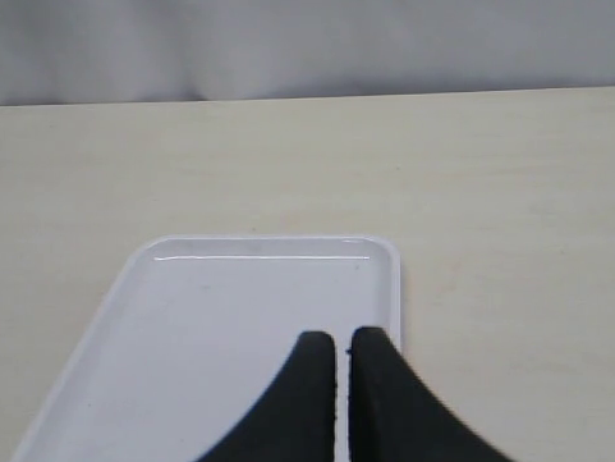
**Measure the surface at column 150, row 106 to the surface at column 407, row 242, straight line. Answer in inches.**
14.8 in

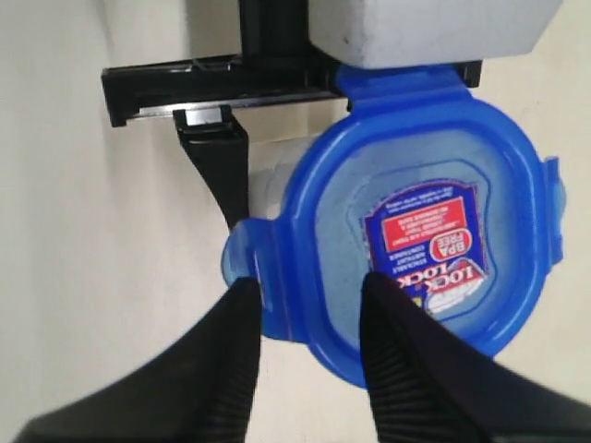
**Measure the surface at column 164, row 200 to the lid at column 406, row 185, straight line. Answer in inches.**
7.0 in

